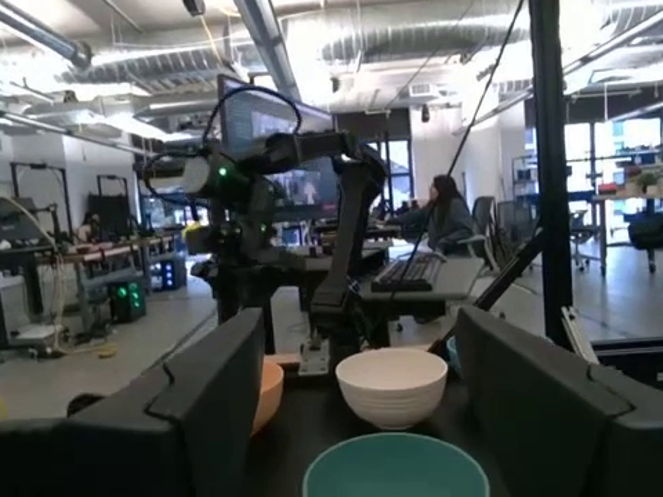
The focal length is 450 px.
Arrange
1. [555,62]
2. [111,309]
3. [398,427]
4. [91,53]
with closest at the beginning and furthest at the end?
1. [398,427]
2. [555,62]
3. [91,53]
4. [111,309]

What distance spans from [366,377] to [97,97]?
5616 millimetres

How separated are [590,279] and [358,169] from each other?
4.646m

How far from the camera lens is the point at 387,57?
4312mm

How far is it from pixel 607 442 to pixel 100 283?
211.28 inches

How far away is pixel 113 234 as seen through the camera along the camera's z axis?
5.185 metres

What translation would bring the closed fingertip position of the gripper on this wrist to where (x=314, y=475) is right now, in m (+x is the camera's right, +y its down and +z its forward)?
(-0.023, 0.180, 0.279)

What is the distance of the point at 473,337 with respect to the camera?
9.7 centimetres

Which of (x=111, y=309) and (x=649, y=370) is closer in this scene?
(x=649, y=370)

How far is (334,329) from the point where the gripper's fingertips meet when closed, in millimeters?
676

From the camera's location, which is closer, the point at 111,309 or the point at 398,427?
the point at 398,427

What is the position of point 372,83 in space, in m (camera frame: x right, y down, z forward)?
(0.472, -1.927, 5.244)

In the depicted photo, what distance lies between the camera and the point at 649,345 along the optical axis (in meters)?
0.782

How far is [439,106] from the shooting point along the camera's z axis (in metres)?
5.427

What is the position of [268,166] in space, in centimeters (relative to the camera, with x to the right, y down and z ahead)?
(-8.3, -10.8, 58.9)

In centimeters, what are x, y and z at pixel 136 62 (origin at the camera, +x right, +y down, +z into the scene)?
(-189.0, -179.5, 426.4)

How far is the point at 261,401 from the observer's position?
557 millimetres

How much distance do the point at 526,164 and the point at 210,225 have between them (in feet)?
16.629

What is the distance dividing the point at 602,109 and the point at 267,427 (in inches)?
234.39

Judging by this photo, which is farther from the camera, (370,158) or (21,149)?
(21,149)

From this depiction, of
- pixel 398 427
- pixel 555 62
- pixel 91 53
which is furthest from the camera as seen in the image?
pixel 91 53

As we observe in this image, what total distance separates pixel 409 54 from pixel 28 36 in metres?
3.309

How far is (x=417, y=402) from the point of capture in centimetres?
55.8

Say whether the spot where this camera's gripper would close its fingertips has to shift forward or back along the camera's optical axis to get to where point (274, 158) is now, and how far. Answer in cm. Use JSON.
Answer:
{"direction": "forward", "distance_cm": 47.7}

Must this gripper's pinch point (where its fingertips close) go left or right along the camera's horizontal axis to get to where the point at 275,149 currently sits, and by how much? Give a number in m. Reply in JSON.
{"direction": "left", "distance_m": 0.082}

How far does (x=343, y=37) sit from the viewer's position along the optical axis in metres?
4.058

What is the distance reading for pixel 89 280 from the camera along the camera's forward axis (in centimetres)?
467.1
